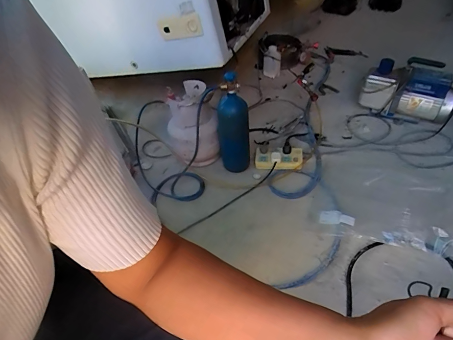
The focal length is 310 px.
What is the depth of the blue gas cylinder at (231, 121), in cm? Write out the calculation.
Endpoints: (230, 71), (236, 172)
Real size: about 36.5 cm
Size in pixels = sqrt((236 - 230)^2 + (172 - 71)^2) = 101 px
Distance = focal length * real size / size in pixels = 310 * 36.5 / 101 = 112.0 cm
